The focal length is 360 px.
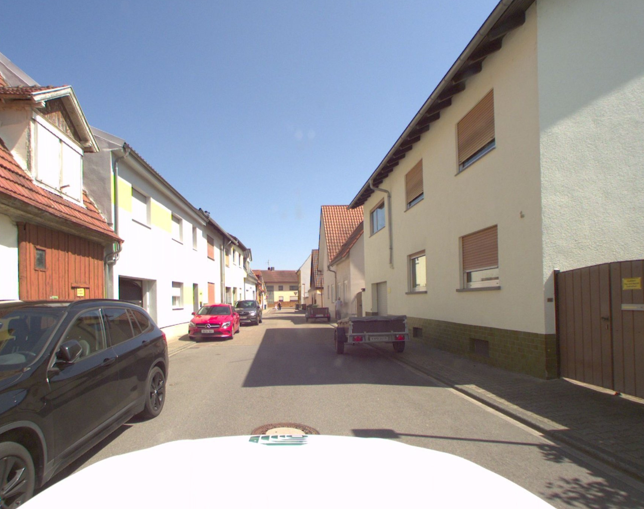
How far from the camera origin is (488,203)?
27.2 feet

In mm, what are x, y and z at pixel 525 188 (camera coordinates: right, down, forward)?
(3541, -1109, 7211)

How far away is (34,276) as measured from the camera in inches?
253

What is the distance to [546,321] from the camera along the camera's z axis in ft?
21.5

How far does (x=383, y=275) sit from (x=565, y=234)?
30.6ft

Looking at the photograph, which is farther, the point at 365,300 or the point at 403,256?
the point at 365,300

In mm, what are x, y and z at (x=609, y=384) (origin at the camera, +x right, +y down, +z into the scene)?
(4007, 1847, 5551)

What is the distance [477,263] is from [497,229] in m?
1.09

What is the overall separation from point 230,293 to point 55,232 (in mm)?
21629

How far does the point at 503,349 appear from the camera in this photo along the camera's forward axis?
7.57m

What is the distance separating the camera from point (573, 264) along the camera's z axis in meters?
6.74

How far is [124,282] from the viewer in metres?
12.0

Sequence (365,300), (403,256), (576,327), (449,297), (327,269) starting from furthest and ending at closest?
1. (327,269)
2. (365,300)
3. (403,256)
4. (449,297)
5. (576,327)

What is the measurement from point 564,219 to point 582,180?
28.5 inches

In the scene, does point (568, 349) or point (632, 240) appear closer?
point (568, 349)

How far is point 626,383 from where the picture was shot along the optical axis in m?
5.28

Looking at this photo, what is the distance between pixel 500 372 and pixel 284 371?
412 cm

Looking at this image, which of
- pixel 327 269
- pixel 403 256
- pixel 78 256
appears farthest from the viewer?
pixel 327 269

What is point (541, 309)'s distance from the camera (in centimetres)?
663

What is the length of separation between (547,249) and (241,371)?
607cm

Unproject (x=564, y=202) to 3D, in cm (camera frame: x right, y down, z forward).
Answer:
(399, -80, 685)

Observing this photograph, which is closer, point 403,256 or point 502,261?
point 502,261

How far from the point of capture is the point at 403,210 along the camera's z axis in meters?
13.5
